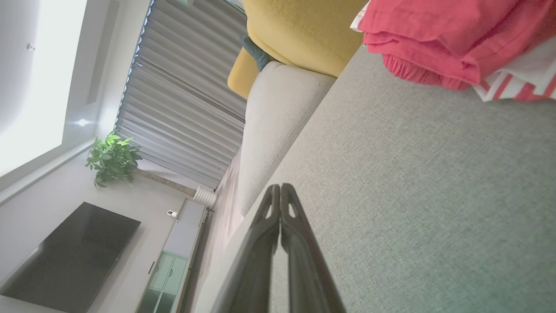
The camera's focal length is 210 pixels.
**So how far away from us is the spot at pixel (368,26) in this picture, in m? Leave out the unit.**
0.19

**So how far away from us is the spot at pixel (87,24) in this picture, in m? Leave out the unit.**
2.43

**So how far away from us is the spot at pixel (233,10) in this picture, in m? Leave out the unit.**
3.11

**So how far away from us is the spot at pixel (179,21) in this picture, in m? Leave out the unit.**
3.11

